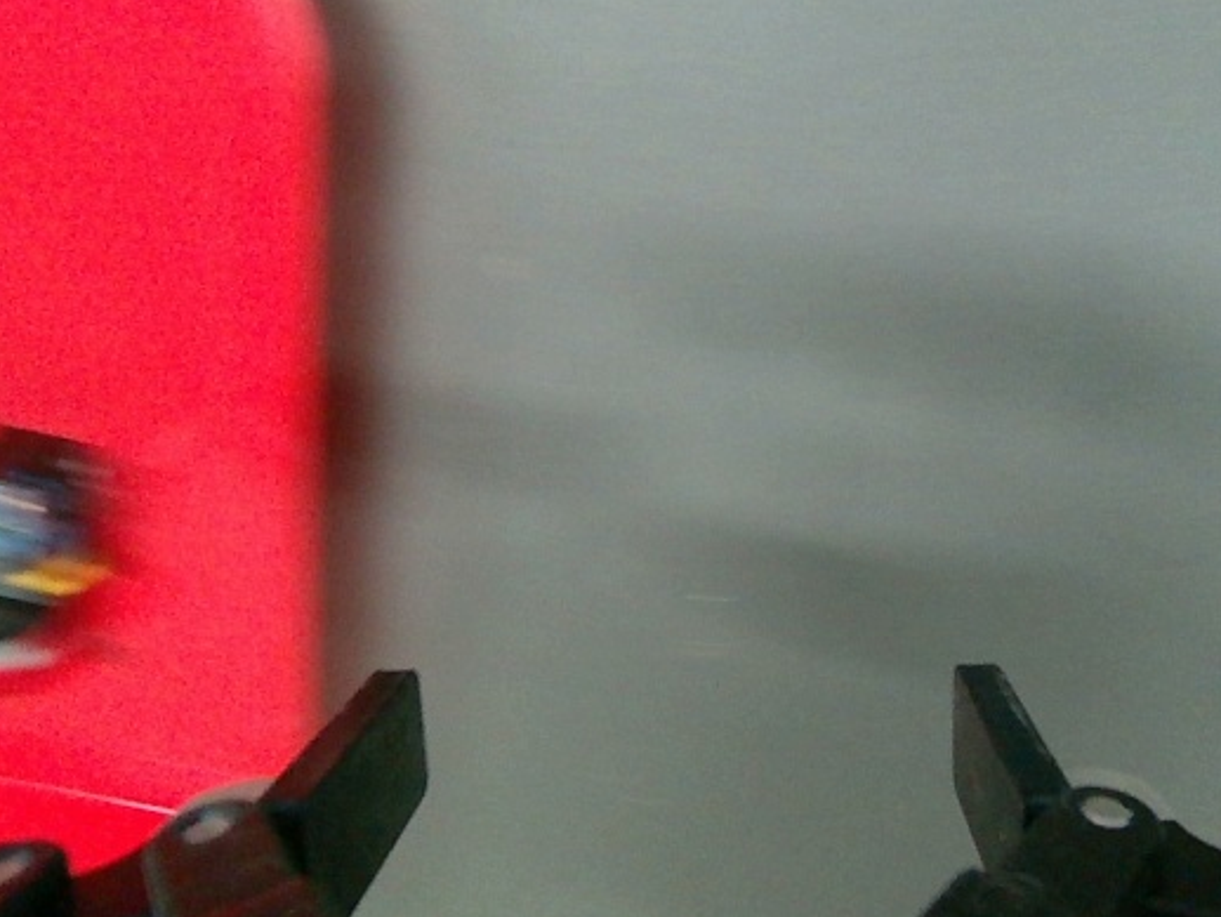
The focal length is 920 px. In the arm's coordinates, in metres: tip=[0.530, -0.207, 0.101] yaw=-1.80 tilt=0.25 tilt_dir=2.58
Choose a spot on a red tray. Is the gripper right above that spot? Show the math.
Red tray: pixel (154, 29)
Going straight down, the gripper lands at: (743, 476)
Error right in the picture ≈ -0.149 m
Error up in the picture ≈ 0.127 m
Picture right, in the arm's axes = (cos(yaw), sin(yaw)) = (cos(-1.80), sin(-1.80)) = (-0.227, -0.974)
Picture up, in the arm's axes = (-sin(yaw), cos(yaw)) = (0.974, -0.227)
Move = error right · picture right + error up · picture up = -0.149 · (-0.227, -0.974) + 0.127 · (0.974, -0.227) = (0.158, 0.116) m
Goal = tip + move = (0.530, -0.207) + (0.158, 0.116) = (0.688, -0.091) m
Distance to move = √(0.158² + 0.116²) = 0.196 m
Lined up (within 0.02 m)? 0.196 ≥ 0.02, so no
